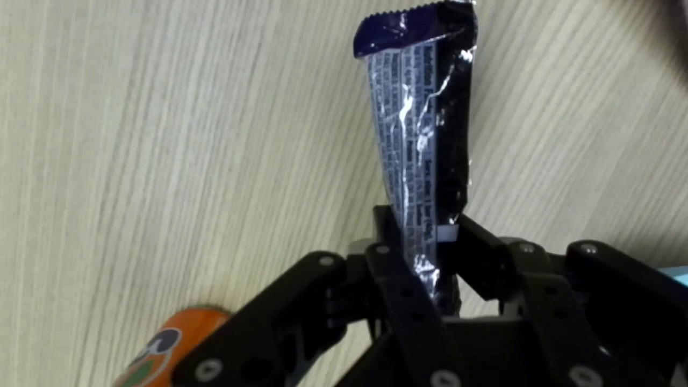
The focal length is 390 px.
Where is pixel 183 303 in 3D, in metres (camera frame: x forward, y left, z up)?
(0.238, 0.100, -0.069)

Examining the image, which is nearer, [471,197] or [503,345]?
[503,345]

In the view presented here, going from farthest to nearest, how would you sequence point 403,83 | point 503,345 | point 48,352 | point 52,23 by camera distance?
1. point 48,352
2. point 52,23
3. point 403,83
4. point 503,345

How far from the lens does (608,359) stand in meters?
0.07

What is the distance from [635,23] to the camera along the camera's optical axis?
187 mm

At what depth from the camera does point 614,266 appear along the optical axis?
11.3 centimetres

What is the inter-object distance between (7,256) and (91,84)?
0.12m

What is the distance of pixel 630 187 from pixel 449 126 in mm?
135

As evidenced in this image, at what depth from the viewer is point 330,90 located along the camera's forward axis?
20.2 cm

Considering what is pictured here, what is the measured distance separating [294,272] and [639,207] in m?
0.20

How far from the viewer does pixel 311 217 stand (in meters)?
0.22

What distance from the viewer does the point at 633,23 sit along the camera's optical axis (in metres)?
0.19

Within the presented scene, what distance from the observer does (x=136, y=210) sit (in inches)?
8.80

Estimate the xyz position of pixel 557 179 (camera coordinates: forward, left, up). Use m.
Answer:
(0.208, -0.111, 0.005)

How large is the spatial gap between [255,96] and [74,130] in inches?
4.00

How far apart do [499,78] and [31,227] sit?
0.27 metres

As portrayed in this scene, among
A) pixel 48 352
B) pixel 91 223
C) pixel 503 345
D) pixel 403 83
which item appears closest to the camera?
pixel 503 345

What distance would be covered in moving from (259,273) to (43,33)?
168 millimetres

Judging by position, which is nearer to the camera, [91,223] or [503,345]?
[503,345]

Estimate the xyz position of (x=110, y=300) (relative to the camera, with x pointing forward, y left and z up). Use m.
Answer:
(0.239, 0.145, -0.068)

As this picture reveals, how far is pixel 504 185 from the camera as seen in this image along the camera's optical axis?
21.0 cm

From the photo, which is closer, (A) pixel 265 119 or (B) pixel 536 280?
(B) pixel 536 280

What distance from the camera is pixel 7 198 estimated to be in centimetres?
22.5
